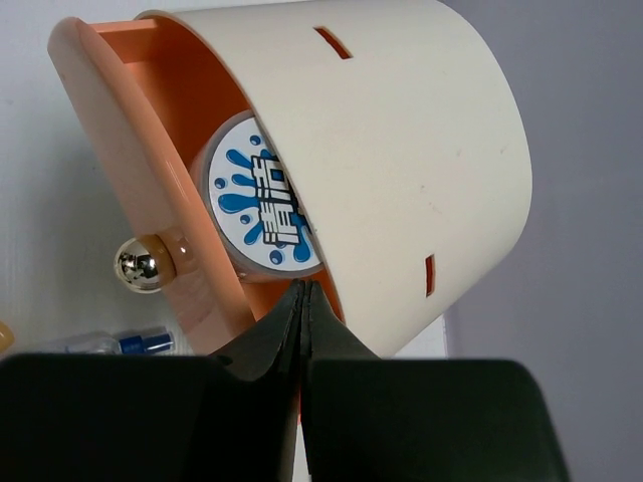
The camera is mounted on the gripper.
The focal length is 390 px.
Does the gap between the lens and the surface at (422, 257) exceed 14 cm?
Yes.
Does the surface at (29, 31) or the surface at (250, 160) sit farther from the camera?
The surface at (29, 31).
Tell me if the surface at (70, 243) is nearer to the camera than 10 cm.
No.
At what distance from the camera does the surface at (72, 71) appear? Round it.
Around 15 cm.
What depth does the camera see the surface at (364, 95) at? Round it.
Around 16 cm.
